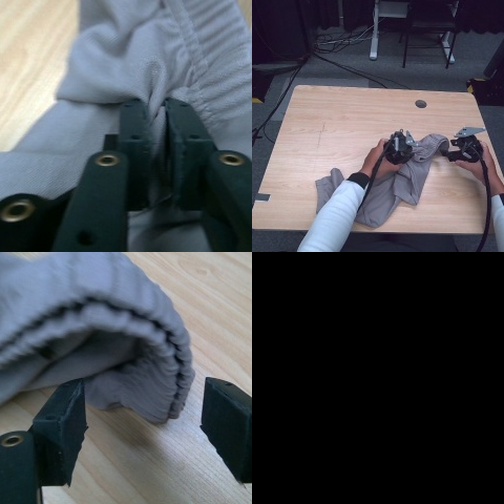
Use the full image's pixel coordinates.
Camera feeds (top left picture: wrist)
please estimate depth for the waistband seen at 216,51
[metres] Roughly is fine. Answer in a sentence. That's 0.14 m.
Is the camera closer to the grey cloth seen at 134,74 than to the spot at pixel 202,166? no
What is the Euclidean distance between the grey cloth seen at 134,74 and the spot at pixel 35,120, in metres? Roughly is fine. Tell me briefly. Looks like 0.08 m.
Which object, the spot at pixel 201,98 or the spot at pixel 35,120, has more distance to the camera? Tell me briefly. The spot at pixel 35,120.
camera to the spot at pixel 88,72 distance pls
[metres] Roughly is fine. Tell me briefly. About 0.14 m from the camera.
